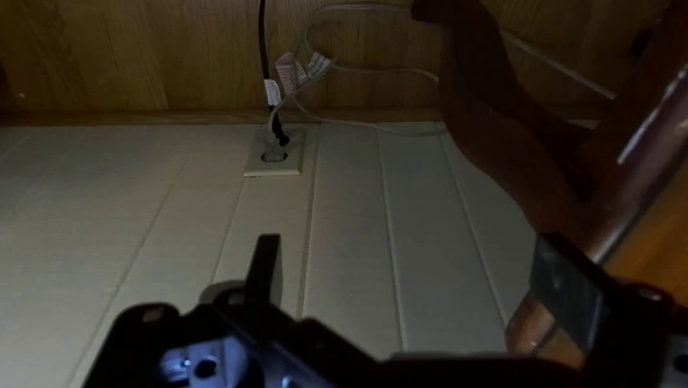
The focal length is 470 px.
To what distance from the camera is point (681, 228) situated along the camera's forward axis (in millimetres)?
200

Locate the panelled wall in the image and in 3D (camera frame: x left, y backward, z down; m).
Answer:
(349,234), at (-0.005, -0.470, 0.041)

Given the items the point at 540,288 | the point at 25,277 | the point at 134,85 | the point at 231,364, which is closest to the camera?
the point at 231,364

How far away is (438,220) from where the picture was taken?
487 mm

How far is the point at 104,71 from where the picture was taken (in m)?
0.632

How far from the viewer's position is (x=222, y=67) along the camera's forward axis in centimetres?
62.6

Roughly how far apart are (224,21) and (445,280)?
0.417m

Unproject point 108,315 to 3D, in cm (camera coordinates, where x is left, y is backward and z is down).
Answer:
(19.7, -38.6, 10.1)

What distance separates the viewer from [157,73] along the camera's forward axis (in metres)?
0.632

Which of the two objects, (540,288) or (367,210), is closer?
(540,288)

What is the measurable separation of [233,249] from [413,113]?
332 mm

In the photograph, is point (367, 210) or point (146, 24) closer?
point (367, 210)

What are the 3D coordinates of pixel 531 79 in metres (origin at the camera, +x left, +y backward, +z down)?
(-0.248, -0.638, -0.153)

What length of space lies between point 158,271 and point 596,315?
0.385 metres

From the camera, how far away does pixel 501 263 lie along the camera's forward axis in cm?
43.9

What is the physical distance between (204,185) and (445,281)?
289mm

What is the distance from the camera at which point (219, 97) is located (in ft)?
2.136

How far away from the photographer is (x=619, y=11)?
59.0 centimetres
